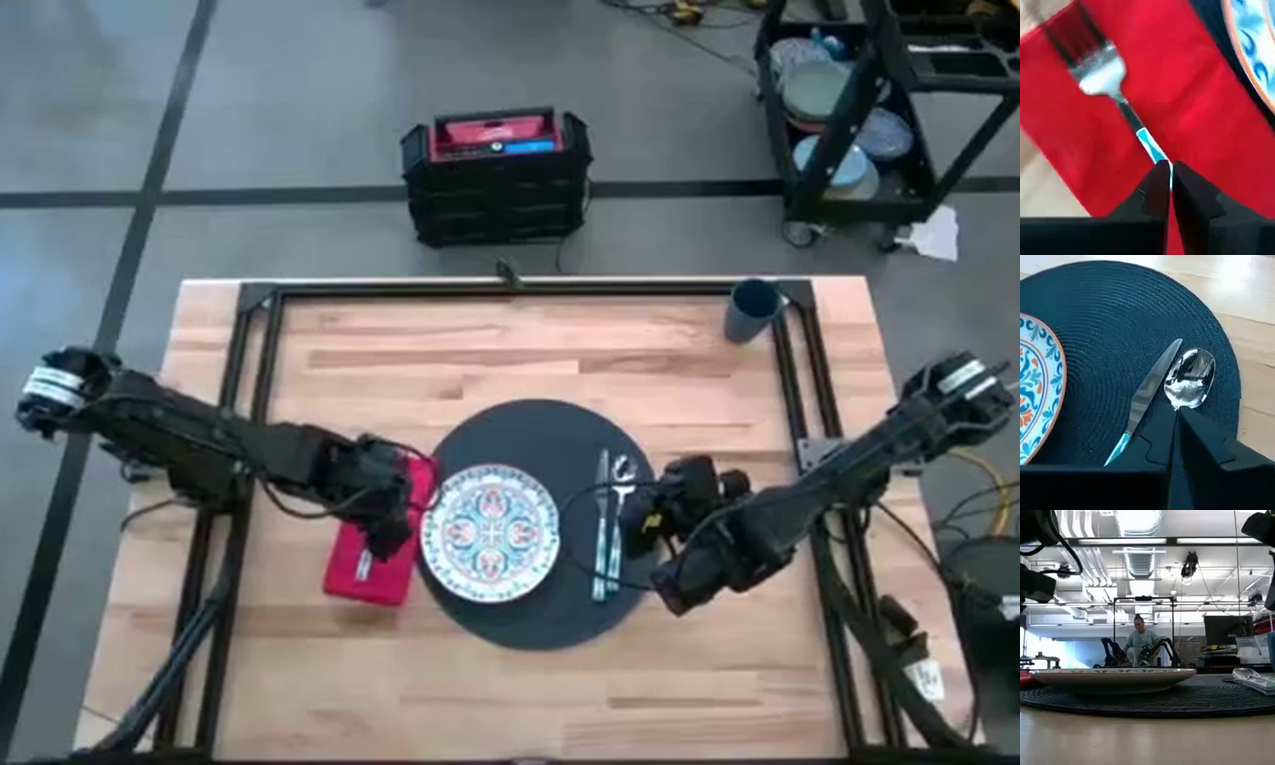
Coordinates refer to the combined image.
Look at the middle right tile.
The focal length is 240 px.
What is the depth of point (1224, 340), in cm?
24.4
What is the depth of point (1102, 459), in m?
0.219
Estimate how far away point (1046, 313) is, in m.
0.300
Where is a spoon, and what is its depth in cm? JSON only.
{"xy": [1187, 382], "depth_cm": 20.8}
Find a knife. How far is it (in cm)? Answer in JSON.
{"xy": [1145, 400], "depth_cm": 23.0}
